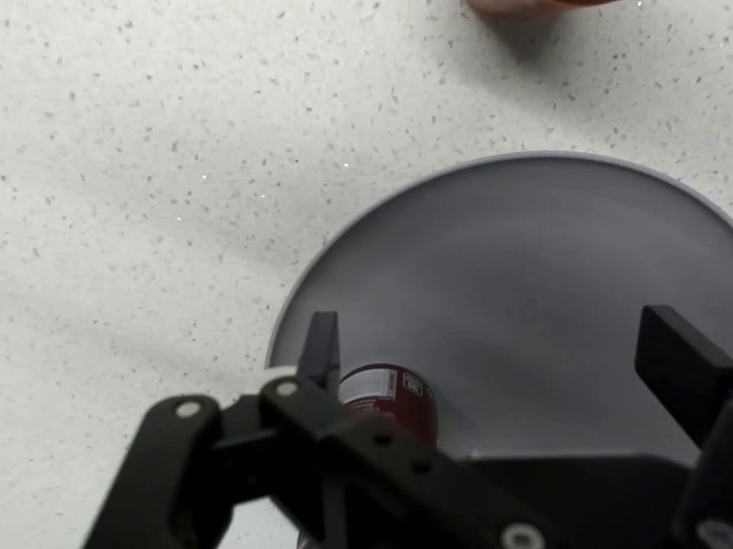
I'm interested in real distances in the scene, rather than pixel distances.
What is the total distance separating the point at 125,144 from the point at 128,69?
0.033 metres

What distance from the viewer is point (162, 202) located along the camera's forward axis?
26.7cm

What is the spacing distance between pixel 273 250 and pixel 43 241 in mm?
112

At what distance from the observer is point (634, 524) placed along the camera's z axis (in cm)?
7.9

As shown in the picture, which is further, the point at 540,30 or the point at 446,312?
the point at 446,312

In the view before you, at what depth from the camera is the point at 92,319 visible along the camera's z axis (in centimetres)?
29.3

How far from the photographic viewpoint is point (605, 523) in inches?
3.11

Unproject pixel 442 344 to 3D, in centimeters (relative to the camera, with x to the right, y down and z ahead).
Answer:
(3.9, 3.6, 28.7)

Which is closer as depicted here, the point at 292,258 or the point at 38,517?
the point at 292,258

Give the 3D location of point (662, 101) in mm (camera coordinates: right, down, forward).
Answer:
(130, -76, 241)

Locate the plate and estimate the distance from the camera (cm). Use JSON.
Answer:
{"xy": [538, 244], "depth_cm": 26.5}

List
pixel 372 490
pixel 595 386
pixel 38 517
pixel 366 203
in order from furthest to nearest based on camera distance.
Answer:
pixel 38 517 > pixel 595 386 > pixel 366 203 > pixel 372 490

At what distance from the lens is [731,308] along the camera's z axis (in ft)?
0.881

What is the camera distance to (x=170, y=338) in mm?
296

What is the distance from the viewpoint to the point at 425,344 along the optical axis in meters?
0.288

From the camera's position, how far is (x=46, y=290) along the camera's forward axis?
11.32 inches

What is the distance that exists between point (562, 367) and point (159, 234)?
21.4 centimetres

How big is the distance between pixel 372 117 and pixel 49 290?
18.5 centimetres
